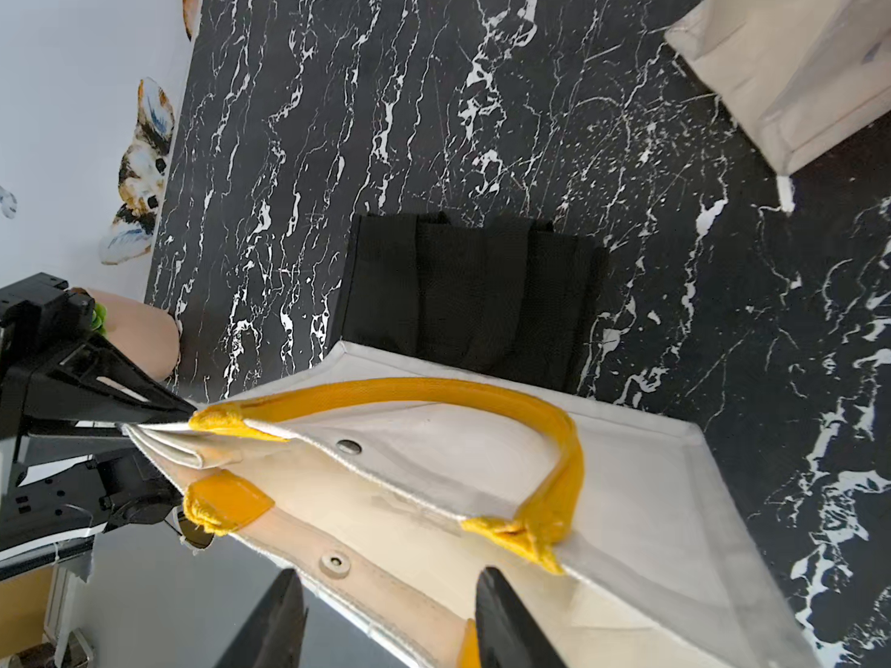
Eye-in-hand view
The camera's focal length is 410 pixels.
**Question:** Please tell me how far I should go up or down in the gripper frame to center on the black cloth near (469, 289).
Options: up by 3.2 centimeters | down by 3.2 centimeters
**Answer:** down by 3.2 centimeters

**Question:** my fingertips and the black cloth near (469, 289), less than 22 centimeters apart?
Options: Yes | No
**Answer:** No

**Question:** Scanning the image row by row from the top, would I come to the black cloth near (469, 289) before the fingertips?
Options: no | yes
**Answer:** yes

